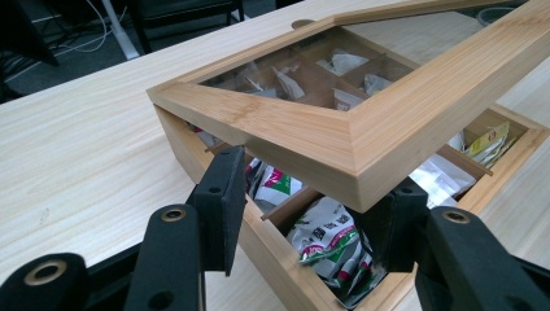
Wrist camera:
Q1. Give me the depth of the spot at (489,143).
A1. Approximately 22.1cm.

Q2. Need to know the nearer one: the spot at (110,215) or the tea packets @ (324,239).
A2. The tea packets @ (324,239), I think.

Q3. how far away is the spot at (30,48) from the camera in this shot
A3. I'd say 133.4cm.

